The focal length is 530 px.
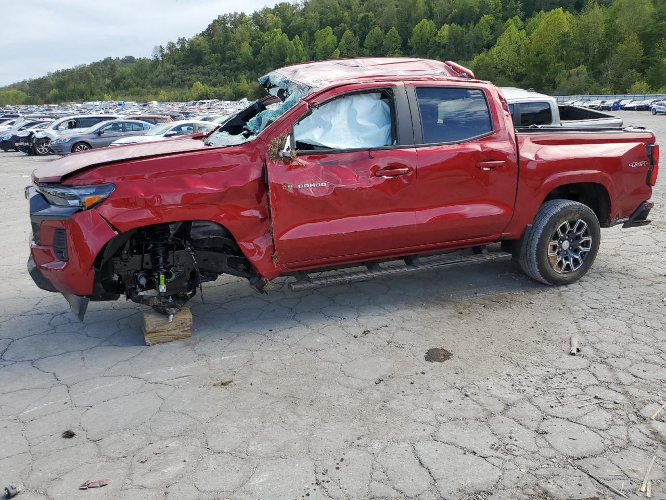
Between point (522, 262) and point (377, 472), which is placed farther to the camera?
point (522, 262)

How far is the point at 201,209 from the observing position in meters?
3.91

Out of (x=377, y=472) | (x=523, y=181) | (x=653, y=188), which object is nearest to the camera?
(x=377, y=472)

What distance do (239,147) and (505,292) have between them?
2892mm

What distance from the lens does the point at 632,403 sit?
10.8 ft

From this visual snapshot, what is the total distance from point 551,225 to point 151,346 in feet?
12.0

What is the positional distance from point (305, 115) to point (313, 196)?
2.09ft

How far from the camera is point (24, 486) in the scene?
8.82 ft

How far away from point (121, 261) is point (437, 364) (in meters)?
2.48

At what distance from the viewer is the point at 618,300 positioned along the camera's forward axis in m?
4.88

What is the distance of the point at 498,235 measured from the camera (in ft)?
16.1

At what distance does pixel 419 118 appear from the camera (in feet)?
14.6

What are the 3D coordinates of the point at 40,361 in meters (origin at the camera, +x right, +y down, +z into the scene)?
(-2.21, 0.84, 4.04)

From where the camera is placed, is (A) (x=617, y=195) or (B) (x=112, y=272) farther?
(A) (x=617, y=195)

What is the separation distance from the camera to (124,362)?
3.99 m

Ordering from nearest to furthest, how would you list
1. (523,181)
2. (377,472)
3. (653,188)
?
(377,472) → (523,181) → (653,188)

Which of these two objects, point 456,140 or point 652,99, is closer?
point 456,140

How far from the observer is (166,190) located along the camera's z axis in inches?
150

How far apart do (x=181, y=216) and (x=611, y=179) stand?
3.99 metres

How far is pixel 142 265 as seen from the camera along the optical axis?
4.06 m

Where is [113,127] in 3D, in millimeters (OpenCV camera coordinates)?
(-8141, -4549, 19781)

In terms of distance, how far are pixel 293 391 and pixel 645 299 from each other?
11.3 feet

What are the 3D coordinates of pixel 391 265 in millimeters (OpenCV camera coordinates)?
(575, 157, 5285)
